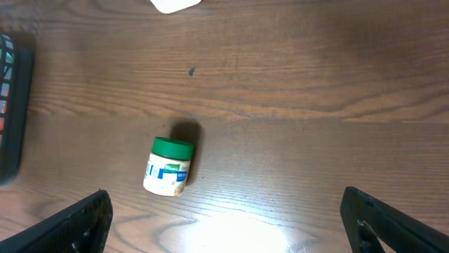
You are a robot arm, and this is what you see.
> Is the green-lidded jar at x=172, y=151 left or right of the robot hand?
Left
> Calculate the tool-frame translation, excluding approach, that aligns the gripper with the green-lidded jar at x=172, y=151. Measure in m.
0.078 m left; 0.110 m down
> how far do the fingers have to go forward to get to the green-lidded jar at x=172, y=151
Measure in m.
0.230 m
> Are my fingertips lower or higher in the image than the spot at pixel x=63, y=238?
Higher
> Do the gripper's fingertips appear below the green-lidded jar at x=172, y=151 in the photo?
Yes
